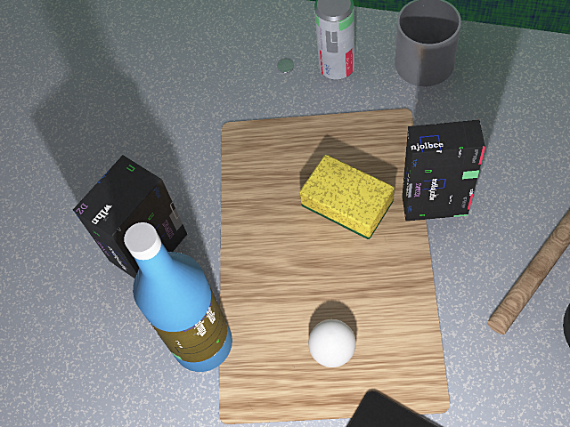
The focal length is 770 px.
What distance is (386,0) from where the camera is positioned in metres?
1.392

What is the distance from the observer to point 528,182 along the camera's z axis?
103.0 centimetres

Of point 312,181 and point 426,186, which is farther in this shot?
point 312,181

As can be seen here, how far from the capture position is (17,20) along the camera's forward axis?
1.251m

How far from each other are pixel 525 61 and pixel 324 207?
385 millimetres

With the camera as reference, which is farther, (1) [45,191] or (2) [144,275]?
(1) [45,191]

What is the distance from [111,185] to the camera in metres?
0.912

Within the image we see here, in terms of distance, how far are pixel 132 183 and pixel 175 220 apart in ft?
0.323

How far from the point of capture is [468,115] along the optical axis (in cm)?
108.8

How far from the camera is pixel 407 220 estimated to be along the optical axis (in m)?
1.015

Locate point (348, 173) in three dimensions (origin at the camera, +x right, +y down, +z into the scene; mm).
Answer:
(84, -52, 1015)

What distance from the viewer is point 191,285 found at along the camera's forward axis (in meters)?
0.779

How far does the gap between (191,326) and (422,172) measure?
0.323m

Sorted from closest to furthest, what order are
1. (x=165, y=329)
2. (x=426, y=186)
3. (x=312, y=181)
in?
(x=165, y=329)
(x=426, y=186)
(x=312, y=181)

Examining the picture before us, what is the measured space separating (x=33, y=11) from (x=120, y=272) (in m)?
0.508

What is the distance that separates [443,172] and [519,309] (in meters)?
0.190

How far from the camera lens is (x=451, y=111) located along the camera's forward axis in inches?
43.07

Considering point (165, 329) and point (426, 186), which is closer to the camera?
point (165, 329)

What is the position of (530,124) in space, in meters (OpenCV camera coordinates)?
(0.340, -0.124, 1.072)

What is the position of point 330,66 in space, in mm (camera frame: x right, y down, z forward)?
(66, -211, 1107)

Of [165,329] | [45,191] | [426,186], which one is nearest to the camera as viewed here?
[165,329]

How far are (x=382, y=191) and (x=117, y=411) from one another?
0.429 metres

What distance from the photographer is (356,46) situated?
1163mm
